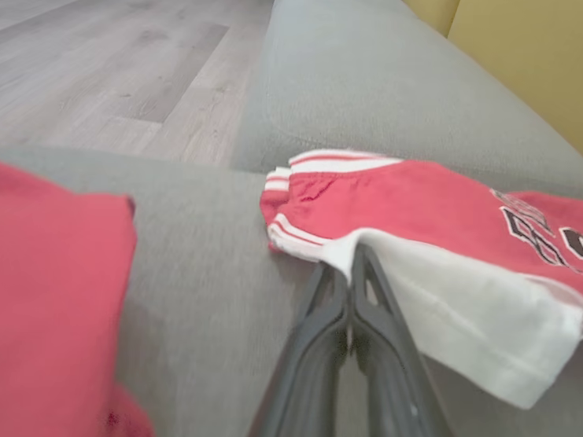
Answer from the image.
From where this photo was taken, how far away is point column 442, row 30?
About 1395 mm
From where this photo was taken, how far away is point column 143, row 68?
About 1452 mm
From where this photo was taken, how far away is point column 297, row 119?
About 501 mm
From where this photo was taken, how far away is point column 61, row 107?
About 1137 mm
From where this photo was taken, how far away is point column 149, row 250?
About 234 mm
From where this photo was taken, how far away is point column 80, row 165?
About 305 mm
